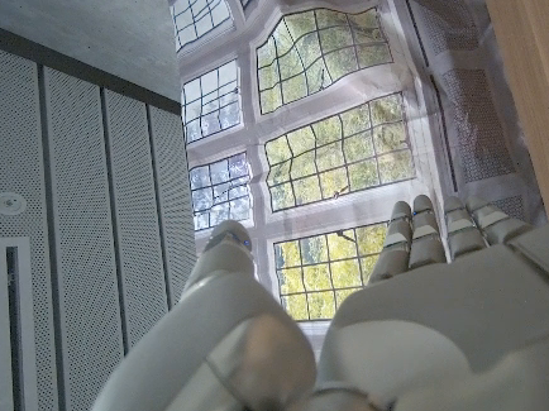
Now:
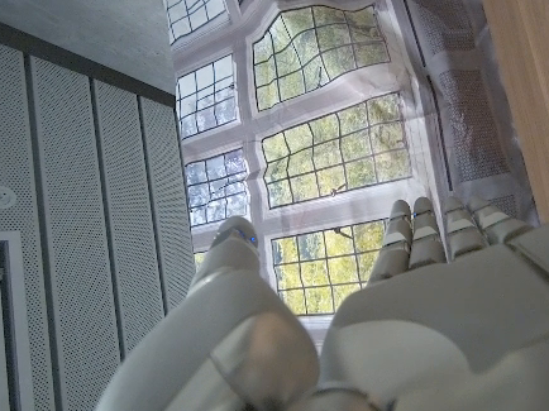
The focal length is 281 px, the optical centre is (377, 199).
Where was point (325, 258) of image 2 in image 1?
[328, 262]
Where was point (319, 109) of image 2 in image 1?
[321, 111]
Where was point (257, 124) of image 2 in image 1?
[260, 128]
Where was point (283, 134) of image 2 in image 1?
[286, 137]
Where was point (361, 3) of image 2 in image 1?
[363, 5]
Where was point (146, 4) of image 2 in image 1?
[154, 14]
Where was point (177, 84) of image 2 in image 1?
[183, 90]
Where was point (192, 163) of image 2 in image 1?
[196, 168]
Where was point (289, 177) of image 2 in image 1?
[291, 180]
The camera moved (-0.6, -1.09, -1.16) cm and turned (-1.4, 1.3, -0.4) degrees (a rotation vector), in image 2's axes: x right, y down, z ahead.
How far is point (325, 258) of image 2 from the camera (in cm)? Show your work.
Match in image 1: (328, 262)
Lens distortion: small, but non-square pixels can throw off triangulation
Depth by eye: about 59.4 cm
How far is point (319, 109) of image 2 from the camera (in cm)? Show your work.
Match in image 1: (321, 111)
Lens distortion: small, but non-square pixels can throw off triangulation
Depth by eye: about 60.8 cm
